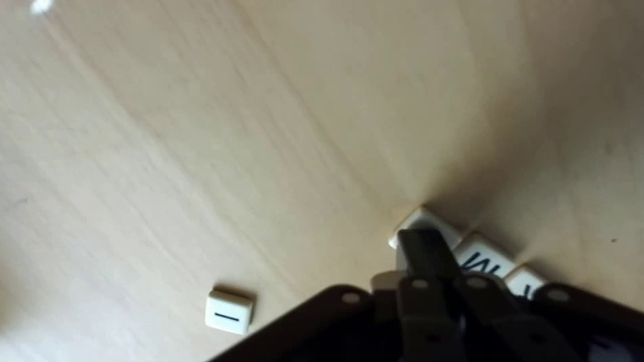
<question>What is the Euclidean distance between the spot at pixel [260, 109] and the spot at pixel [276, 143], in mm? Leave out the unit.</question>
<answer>12</answer>
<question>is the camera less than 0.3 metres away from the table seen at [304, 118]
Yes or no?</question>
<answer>Yes</answer>
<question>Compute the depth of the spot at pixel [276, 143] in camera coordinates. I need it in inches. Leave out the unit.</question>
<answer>6.4</answer>
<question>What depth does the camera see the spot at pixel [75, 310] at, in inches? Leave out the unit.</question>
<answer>9.0</answer>
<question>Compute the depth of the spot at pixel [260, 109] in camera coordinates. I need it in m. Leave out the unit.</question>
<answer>0.159</answer>
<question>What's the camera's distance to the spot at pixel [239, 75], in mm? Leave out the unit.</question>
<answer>154</answer>
